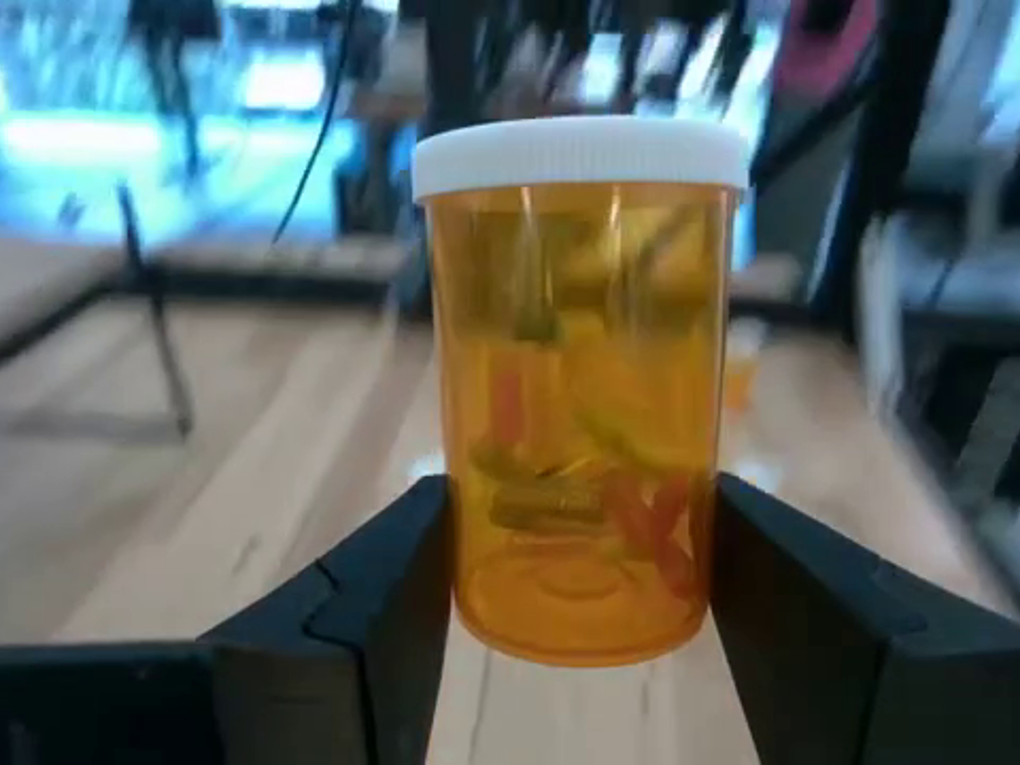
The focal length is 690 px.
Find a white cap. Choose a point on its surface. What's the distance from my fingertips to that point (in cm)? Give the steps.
Where the fingertips would meet: at (572, 509), depth: about 11.0 cm
White cap: at (559, 149), depth: about 8.0 cm
Ahead = object depth - fingertip depth = 8.0 - 11.0 = -3.0 cm
Right of the fingertips: about -0.4 cm
Down from the fingertips: about -4.7 cm
Straight-line distance = sqrt(ahead^2 + right^2 + down^2) = sqrt((-3.0)^2 + (-0.4)^2 + (-4.7)^2) = 5.6 cm
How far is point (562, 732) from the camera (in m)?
0.307
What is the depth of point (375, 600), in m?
0.067
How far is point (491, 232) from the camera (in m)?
0.085
